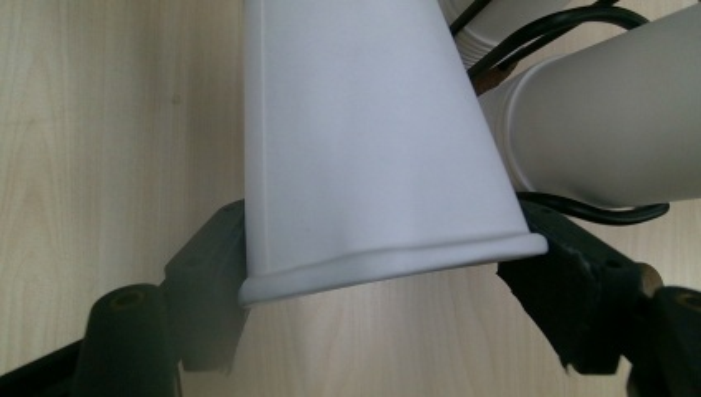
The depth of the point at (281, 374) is 236 mm.
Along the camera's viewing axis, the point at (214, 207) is 233 mm out.
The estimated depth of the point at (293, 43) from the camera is 76 mm.
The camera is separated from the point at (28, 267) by 210 mm.
